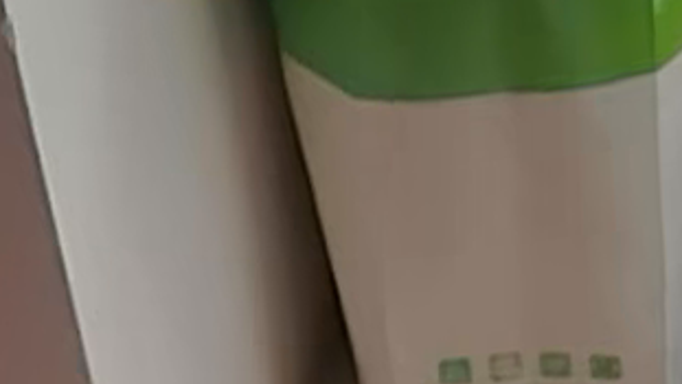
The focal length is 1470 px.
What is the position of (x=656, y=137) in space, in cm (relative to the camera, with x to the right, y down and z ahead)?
(15.5, -2.7, 71.0)

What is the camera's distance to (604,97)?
69.4 centimetres

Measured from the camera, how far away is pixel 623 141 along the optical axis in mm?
712

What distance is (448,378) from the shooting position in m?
0.80

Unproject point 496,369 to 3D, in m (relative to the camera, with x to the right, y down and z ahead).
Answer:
(0.084, 0.097, 0.795)

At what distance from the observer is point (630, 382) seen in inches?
31.06

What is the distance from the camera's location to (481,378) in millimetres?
799

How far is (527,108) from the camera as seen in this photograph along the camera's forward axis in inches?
27.44

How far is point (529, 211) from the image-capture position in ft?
2.43

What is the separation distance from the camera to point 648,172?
28.41 inches

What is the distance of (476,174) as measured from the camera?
0.73 meters

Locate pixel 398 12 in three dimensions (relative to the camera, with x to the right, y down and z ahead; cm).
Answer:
(2.7, -8.6, 70.4)

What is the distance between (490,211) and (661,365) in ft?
0.44
